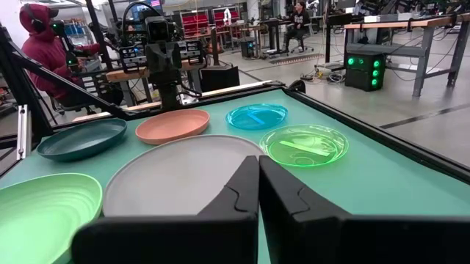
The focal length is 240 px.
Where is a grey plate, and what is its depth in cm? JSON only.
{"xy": [173, 179], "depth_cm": 39.3}
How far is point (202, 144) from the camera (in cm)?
47.5
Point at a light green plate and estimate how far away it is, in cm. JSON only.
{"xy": [51, 204], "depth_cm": 38.0}
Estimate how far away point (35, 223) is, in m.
0.34
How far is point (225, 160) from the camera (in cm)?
41.7
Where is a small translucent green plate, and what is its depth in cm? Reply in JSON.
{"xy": [304, 146], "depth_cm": 44.5}
